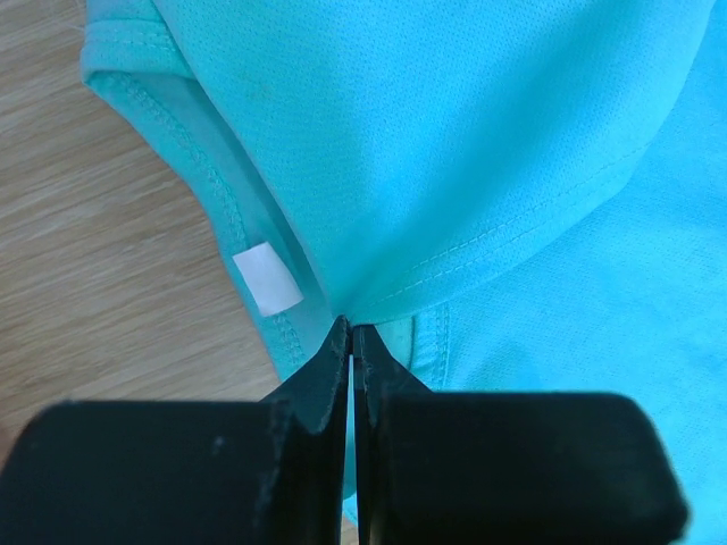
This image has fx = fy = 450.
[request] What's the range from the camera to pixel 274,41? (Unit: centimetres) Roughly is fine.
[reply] 15 centimetres
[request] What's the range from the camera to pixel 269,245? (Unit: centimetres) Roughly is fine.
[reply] 17 centimetres
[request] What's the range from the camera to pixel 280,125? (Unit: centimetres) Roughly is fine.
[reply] 15 centimetres
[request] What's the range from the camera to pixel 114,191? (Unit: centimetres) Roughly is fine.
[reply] 16 centimetres
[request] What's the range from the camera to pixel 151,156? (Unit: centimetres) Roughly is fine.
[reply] 16 centimetres
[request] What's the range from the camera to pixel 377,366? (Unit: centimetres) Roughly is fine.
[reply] 10 centimetres
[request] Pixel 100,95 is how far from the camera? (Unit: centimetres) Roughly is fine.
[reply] 15 centimetres
